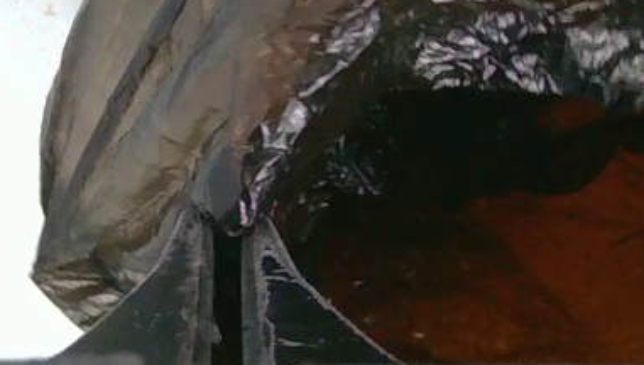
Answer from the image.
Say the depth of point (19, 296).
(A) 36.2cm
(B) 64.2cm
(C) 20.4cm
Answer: A
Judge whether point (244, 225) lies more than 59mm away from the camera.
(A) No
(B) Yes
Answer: B
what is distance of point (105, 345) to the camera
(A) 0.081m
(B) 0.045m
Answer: A
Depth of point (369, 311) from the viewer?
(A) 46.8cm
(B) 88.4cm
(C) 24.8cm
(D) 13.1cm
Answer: C
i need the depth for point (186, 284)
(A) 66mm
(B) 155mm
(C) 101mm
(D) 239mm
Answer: C
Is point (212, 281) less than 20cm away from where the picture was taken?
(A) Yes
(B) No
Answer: A
